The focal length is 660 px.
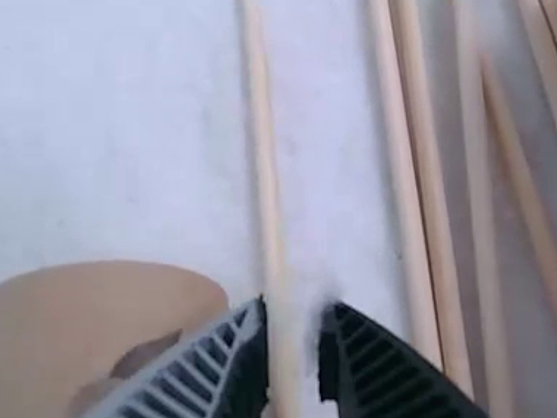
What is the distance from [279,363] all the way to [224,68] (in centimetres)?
8.5

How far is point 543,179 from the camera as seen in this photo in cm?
15.8

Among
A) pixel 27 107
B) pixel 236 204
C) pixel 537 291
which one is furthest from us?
pixel 27 107

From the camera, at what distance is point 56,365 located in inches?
4.70

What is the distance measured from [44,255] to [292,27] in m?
0.094

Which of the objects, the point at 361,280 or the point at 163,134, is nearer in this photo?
the point at 361,280

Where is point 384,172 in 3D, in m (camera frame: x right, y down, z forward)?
(0.027, -0.009, 0.169)

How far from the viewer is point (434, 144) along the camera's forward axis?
16.7 cm

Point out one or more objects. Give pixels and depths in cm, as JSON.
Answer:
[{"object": "lone chopstick", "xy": [258, 122], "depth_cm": 18.1}, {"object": "cup", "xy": [69, 333], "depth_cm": 12.2}]

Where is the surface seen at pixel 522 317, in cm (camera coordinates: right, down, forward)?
(5.5, 2.5, 14.9)

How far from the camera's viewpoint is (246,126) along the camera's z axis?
0.599 ft

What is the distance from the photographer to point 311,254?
0.546 feet

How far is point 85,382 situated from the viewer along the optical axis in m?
0.118

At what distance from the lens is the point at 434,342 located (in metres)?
0.151

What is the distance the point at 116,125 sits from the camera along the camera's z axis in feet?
0.633

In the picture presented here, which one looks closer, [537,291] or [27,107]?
[537,291]

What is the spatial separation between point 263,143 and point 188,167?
2.2 centimetres

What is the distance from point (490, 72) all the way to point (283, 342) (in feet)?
0.284
